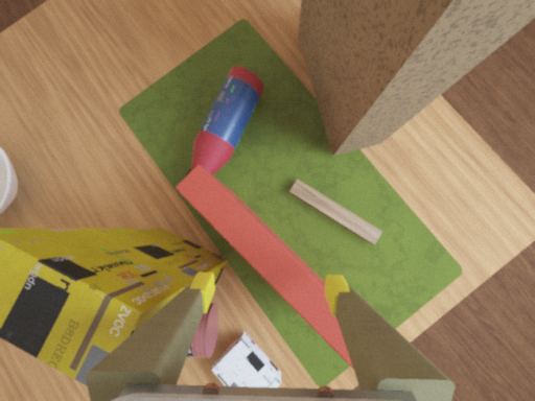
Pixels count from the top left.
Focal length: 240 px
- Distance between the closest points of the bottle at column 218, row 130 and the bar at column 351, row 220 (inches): 3.4 inches
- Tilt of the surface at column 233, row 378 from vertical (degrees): 90°
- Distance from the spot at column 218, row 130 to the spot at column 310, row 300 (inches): 8.2 inches
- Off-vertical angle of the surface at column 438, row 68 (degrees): 0°
